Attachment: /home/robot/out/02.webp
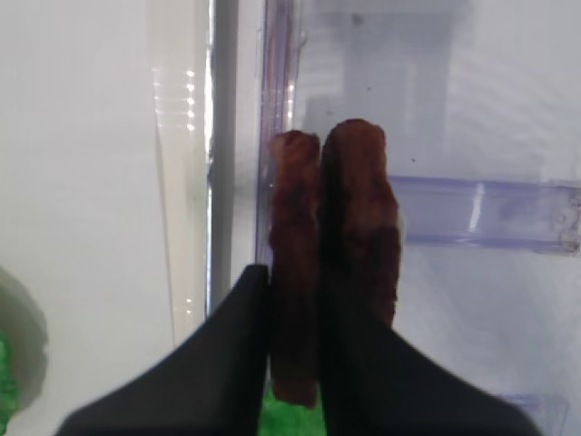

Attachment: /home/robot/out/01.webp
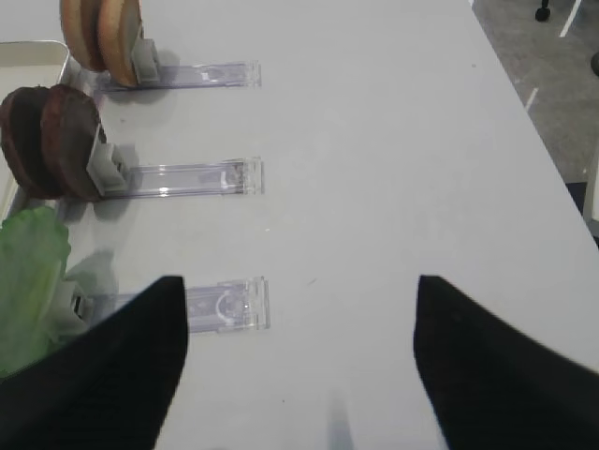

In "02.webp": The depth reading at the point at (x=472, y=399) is 60 mm.
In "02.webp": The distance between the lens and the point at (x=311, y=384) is 113 mm.
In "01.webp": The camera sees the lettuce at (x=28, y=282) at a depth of 279 mm.
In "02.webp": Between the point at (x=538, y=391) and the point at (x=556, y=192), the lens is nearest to the point at (x=556, y=192).
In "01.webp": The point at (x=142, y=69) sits 476 mm from the camera.
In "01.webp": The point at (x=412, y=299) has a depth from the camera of 347 mm.
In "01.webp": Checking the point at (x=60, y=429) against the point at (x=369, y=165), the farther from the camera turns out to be the point at (x=369, y=165).
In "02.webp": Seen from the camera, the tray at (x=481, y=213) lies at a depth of 221 mm.
